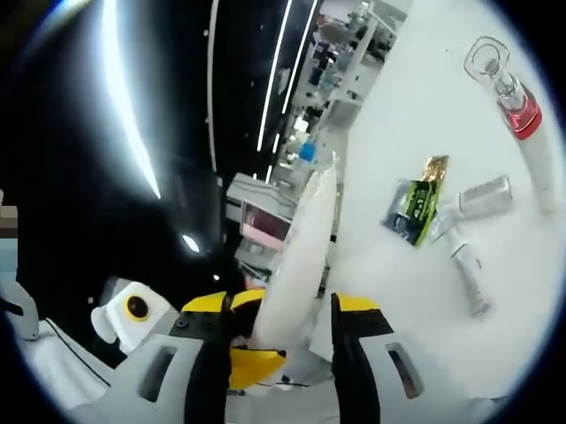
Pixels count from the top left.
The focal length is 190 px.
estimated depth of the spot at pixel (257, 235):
35 inches
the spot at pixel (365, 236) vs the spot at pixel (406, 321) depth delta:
10 inches
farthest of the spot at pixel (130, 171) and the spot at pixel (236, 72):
the spot at pixel (236, 72)
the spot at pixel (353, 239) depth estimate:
21 inches
